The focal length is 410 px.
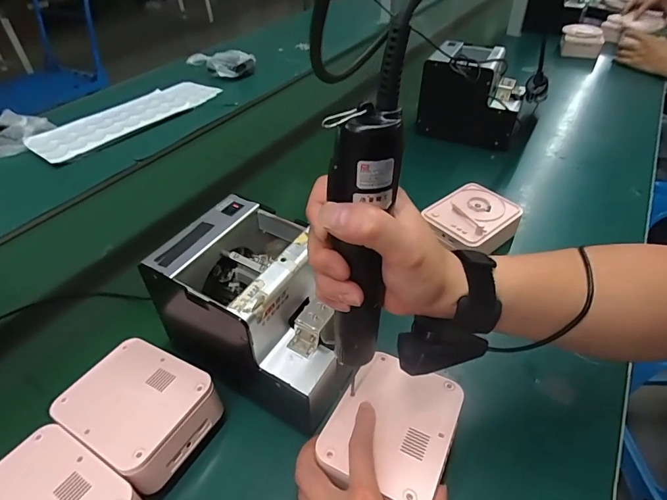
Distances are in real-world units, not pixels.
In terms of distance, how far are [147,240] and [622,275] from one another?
1.937ft

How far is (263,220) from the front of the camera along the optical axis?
42.8 centimetres

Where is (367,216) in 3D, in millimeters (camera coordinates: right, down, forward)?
(19, -18, 225)

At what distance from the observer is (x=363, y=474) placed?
0.989 feet

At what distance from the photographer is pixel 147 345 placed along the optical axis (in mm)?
420

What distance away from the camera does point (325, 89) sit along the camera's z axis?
1122 millimetres

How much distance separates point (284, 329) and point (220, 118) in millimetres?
688

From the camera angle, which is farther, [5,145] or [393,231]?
[5,145]

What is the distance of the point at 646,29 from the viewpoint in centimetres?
109.3

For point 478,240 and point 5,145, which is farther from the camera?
point 5,145

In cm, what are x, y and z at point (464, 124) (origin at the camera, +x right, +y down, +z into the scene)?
(24.9, -24.0, 78.5)

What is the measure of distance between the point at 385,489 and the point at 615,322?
8.64 inches

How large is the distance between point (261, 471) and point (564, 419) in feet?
0.997

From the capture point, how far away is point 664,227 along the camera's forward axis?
62.52 inches

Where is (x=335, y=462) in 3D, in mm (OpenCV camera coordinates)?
(1, 168, 325)

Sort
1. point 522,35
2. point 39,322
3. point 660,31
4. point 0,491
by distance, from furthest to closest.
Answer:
point 522,35 > point 660,31 > point 39,322 > point 0,491

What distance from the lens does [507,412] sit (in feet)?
1.412

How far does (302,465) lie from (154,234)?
43.6 cm

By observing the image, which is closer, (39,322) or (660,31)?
(39,322)

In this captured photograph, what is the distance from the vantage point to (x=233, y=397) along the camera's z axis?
418 mm

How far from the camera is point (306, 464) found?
330 mm

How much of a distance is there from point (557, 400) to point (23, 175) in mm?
931

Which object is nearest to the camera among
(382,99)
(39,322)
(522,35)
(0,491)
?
(382,99)
